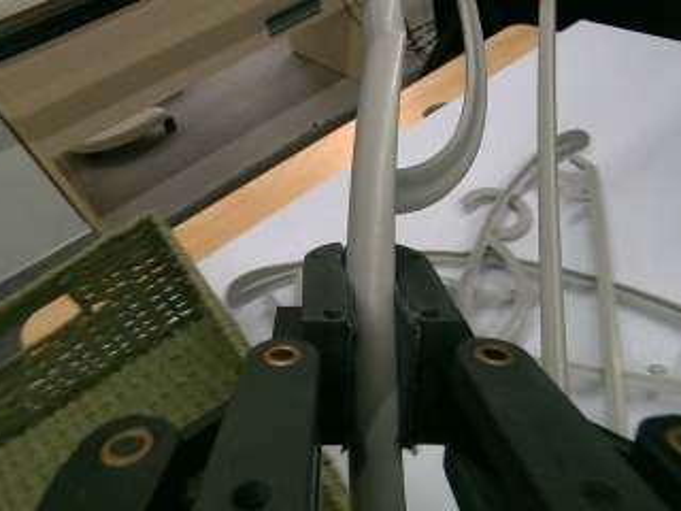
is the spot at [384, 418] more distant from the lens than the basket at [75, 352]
No

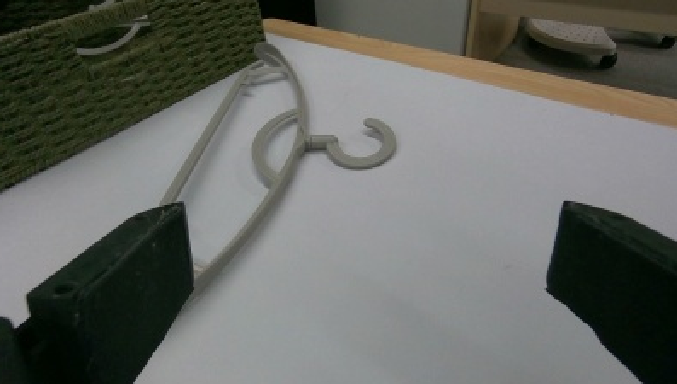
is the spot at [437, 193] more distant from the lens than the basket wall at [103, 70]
No

